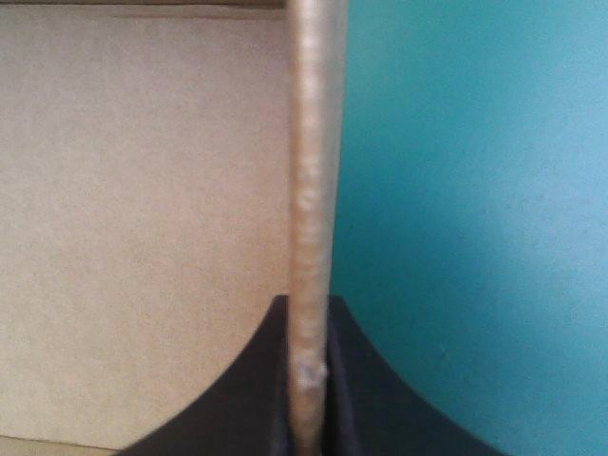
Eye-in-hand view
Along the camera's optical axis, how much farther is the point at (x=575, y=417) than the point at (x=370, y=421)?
18.6 centimeters.
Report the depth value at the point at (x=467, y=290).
29.1 centimeters.
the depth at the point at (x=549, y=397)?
26.1 centimeters.
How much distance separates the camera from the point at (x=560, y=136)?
28.5 centimeters.
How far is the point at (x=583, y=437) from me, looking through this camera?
25.0 centimeters.
